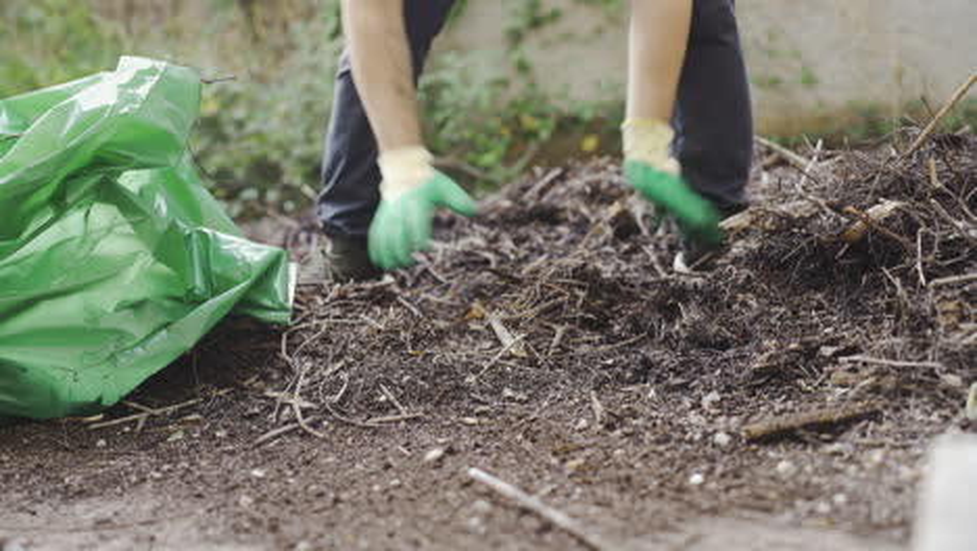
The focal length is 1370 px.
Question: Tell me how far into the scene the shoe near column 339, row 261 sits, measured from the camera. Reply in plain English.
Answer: The shoe near column 339, row 261 appears at a camera distance of 2.21 m.

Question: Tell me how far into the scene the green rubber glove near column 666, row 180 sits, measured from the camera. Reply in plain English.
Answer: The green rubber glove near column 666, row 180 appears at a camera distance of 1.87 m.

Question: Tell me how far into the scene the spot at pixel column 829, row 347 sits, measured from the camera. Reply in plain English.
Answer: The spot at pixel column 829, row 347 appears at a camera distance of 1.70 m.

